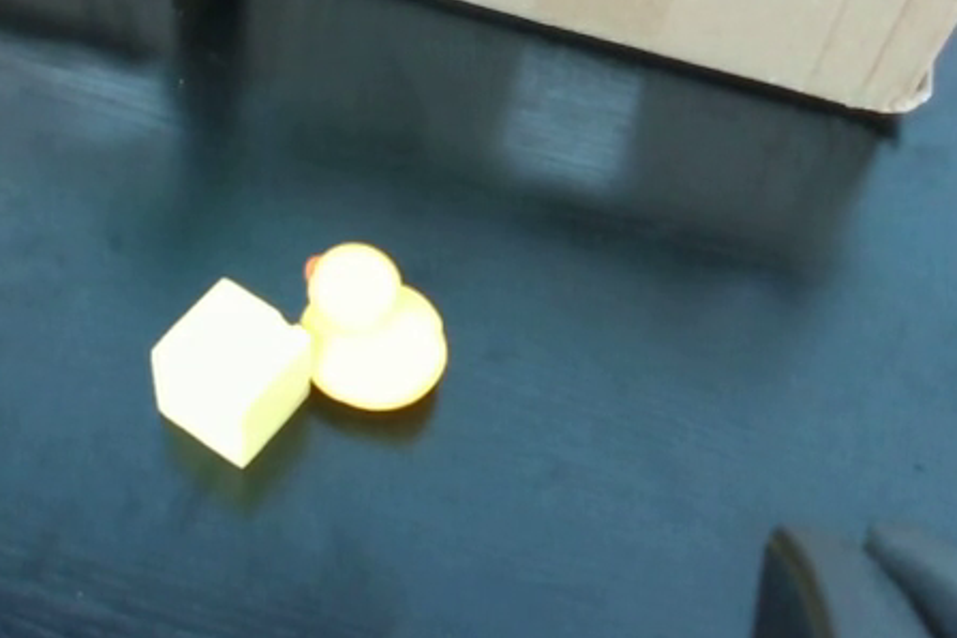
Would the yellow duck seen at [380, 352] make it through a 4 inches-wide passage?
yes
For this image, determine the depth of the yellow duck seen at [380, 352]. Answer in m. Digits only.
0.409
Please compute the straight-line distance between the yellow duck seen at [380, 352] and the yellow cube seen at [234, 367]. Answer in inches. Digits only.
1.9
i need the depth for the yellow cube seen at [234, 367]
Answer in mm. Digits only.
394
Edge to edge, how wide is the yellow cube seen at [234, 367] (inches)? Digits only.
1.9
